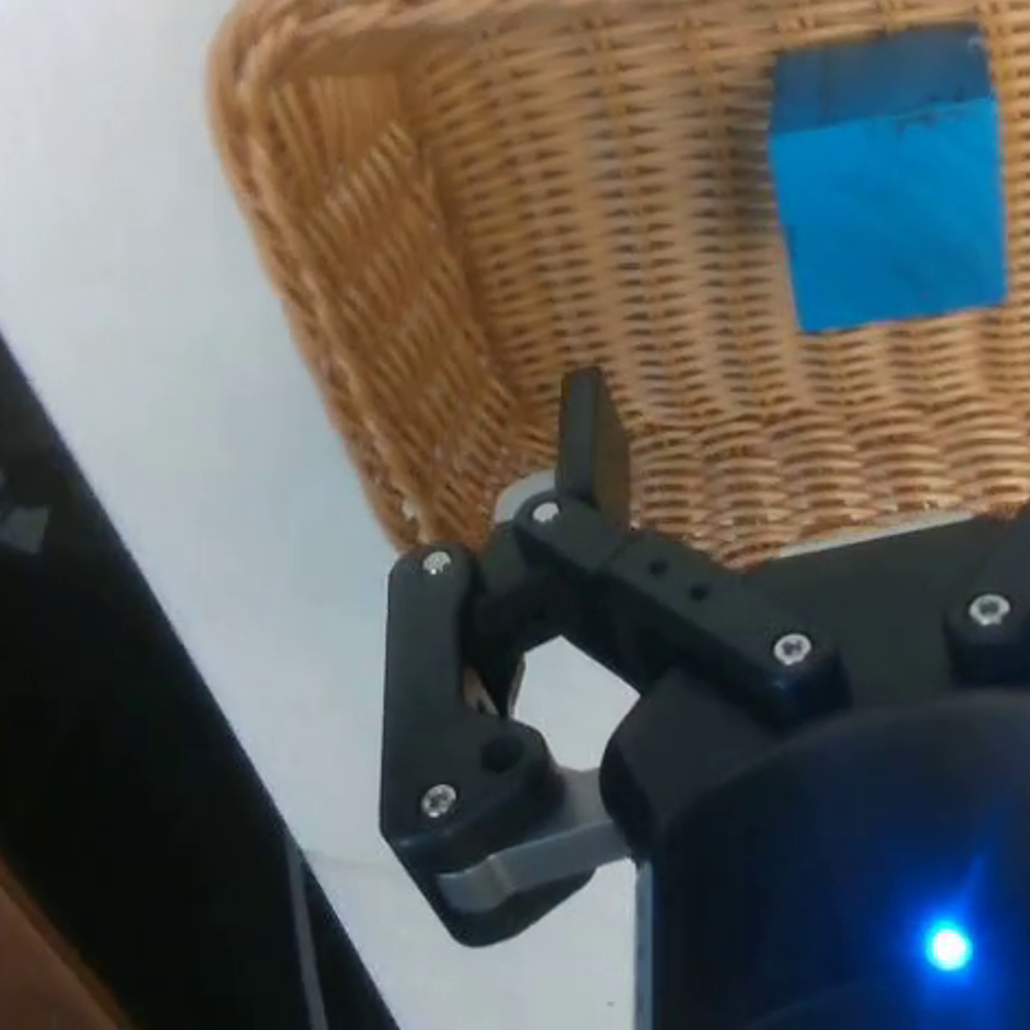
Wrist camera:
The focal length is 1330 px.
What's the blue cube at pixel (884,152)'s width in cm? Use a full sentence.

Side to side, the width of the blue cube at pixel (884,152) is about 4.7 centimeters.

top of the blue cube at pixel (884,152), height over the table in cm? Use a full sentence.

The top of the blue cube at pixel (884,152) is 6.9 centimeters above the table.

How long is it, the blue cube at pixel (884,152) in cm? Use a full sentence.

In real life, the blue cube at pixel (884,152) is about 6.8 centimeters long.

